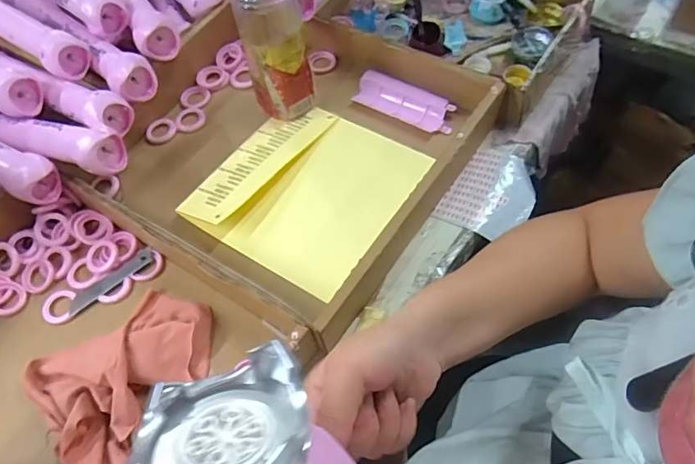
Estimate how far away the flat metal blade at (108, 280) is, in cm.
50.8
